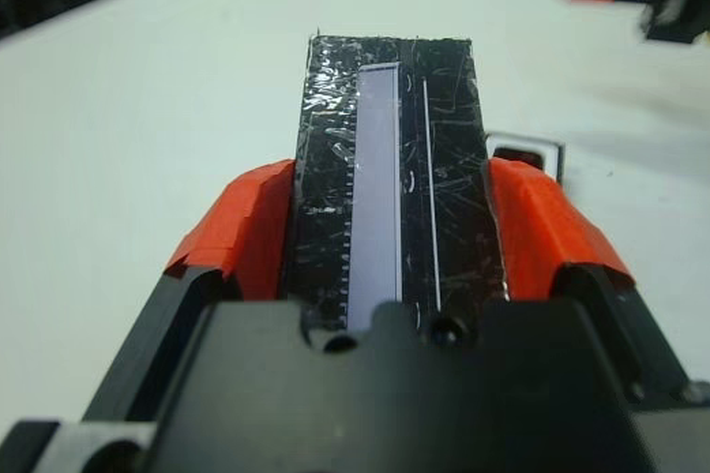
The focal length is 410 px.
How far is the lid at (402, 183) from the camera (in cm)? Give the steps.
Actual size: about 5.3 cm
Opposite edges: (294, 181), (481, 186)
Size in the image = sqrt((481 - 294)^2 + (186 - 181)^2) = 187 px
Distance = focal length * actual size / size in the image = 410 * 5.3 / 187 = 11.6 cm
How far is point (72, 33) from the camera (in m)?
0.476
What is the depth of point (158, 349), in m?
0.064
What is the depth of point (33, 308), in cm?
20.1
